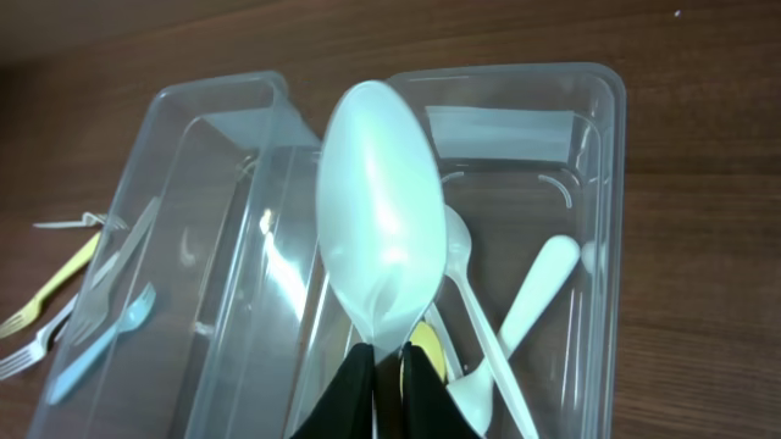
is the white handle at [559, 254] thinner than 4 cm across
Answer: yep
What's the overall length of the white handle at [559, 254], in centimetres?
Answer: It's 8.3 cm long.
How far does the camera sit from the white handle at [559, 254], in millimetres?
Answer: Approximately 251 mm.
